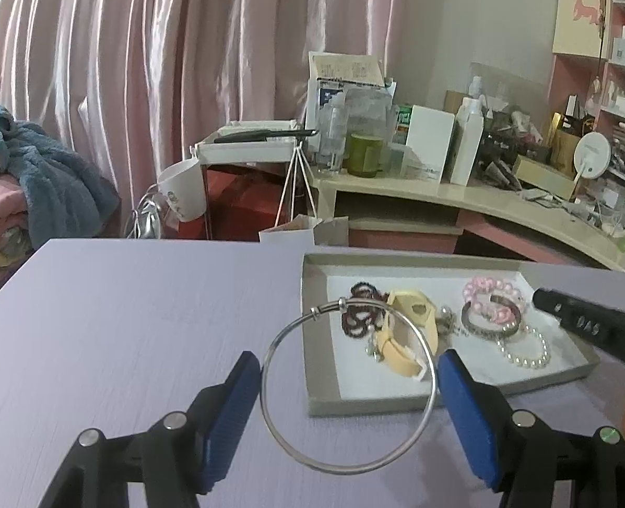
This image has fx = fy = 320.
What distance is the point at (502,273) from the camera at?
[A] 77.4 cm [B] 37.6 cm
B
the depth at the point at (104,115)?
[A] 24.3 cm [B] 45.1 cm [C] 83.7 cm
C
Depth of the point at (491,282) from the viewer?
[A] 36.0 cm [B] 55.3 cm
A
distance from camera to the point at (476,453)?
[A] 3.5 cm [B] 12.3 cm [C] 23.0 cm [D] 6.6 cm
D
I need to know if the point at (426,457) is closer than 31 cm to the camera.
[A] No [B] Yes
B
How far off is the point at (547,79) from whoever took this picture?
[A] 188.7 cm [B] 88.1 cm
B
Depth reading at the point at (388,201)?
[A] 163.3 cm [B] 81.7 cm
B
